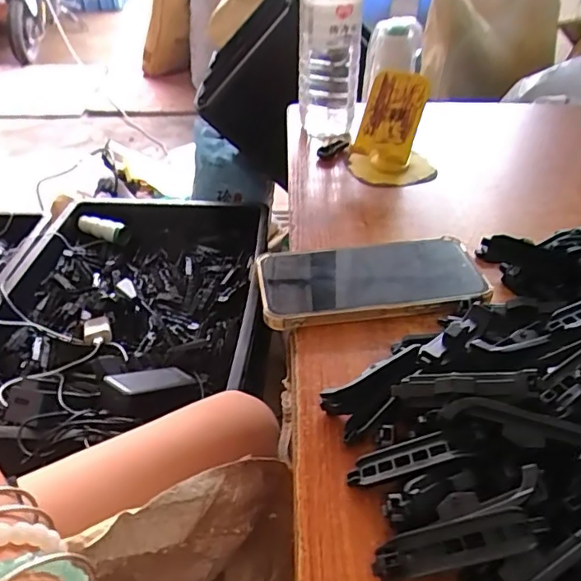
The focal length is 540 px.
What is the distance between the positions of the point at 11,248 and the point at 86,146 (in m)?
1.210

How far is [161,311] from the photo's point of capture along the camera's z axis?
3.060 ft

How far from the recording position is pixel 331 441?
0.311 m

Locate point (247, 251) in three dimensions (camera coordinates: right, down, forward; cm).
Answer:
(-8.4, -7.6, 106.0)

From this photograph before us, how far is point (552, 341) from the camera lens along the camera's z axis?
1.045ft

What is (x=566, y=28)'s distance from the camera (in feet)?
4.717

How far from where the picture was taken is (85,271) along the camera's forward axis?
1.019m

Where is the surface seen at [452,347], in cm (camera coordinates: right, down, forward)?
(9.7, 3.4, 32.8)

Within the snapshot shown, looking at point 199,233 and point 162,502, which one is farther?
point 199,233

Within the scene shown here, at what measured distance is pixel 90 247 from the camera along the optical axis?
42.14 inches

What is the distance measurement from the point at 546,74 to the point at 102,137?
5.362 ft

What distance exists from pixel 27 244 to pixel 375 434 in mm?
922

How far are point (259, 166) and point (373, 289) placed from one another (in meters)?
0.700

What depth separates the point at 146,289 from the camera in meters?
1.009

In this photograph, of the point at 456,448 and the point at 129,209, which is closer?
the point at 456,448

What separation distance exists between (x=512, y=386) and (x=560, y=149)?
1.944ft

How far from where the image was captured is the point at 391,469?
0.282 meters

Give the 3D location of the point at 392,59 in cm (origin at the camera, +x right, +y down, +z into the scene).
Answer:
(12.1, -27.2, 64.1)

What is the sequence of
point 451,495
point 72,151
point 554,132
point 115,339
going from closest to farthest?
point 451,495 < point 554,132 < point 115,339 < point 72,151

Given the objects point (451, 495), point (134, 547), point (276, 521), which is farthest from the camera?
point (276, 521)

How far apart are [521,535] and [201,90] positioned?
1.036 m

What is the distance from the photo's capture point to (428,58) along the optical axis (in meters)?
1.504

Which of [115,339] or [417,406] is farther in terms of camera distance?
[115,339]
